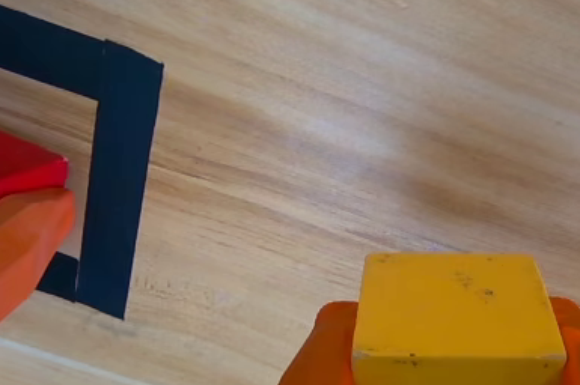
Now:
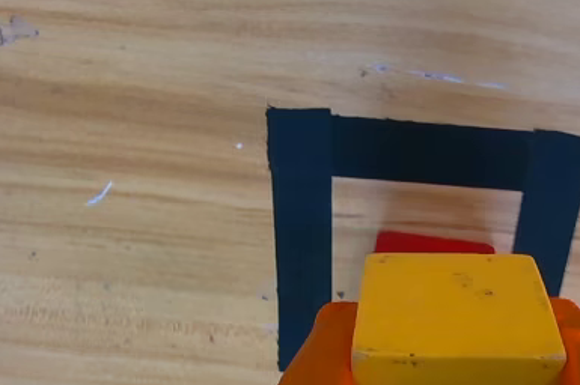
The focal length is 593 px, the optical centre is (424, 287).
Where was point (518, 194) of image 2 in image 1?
[94, 103]
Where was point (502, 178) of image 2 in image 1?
[78, 82]
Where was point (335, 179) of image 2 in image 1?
out of view
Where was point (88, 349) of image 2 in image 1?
out of view
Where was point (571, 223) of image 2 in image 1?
[147, 146]
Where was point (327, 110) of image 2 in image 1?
out of view
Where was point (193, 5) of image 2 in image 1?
out of view
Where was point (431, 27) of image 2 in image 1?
out of view
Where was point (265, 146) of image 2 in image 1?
out of view
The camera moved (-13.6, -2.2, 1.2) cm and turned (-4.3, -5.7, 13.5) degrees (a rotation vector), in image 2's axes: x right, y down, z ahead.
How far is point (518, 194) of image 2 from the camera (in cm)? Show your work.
Match in image 1: (94, 103)
Lens distortion: small
Without the rotation = (94, 103) rotated by (4.3, 5.7, -13.5) degrees = (124, 138)
Parallax in x = 124 - 518 = -394 px
Pixels from centre = 124 - 424 = -300 px
Depth = (focal length × move right - pixels from centre × move ahead) / parallax = (593 × (-13.6) - (-300) × 1.2) / (-394) = (-8064.8 - (-360)) / (-394) = -7704.8 / (-394) = 19.6 cm
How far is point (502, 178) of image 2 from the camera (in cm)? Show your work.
Match in image 1: (78, 82)
Lens distortion: small
Without the rotation = (78, 82) rotated by (4.3, 5.7, -13.5) degrees = (104, 122)
Parallax in x = 104 - 502 = -398 px
Pixels from centre = 104 - 424 = -320 px
Depth = (focal length × move right - pixels from centre × move ahead) / parallax = (593 × (-13.6) - (-320) × 1.2) / (-398) = (-8064.8 - (-384)) / (-398) = -7680.8 / (-398) = 19.3 cm
